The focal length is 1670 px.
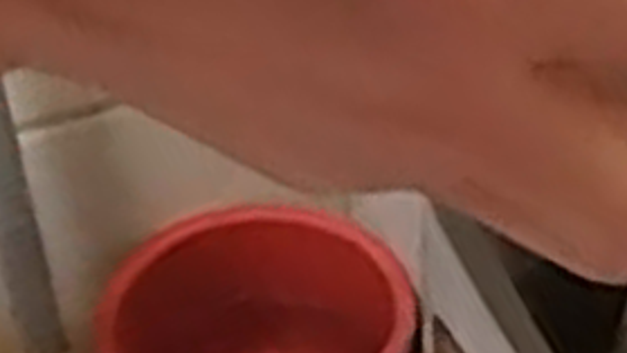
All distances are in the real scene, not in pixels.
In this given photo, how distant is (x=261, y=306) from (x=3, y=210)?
0.218 m

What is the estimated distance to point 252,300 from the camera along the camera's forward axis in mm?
1241

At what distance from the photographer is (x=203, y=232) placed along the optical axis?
126.1 cm

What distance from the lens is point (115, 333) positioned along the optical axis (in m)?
1.178

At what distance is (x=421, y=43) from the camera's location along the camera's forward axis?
241 millimetres

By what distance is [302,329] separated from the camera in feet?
4.078

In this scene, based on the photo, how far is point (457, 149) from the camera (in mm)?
251

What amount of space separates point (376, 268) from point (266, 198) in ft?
0.338

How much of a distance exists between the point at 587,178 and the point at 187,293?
97.8 centimetres

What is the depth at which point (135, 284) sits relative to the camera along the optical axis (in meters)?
1.209

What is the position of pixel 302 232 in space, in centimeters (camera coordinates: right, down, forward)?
(-0.8, 4.3, 128.6)

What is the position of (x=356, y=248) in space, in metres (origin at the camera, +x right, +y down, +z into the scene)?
(0.033, 0.055, 1.290)

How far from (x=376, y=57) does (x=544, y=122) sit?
0.092ft

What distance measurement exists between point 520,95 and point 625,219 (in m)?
0.025

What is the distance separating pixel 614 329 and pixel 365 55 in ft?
0.884

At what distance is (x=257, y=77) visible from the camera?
256 mm

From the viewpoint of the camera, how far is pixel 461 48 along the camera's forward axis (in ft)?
0.791

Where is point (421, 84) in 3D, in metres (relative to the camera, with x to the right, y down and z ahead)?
(0.016, -0.013, 0.245)
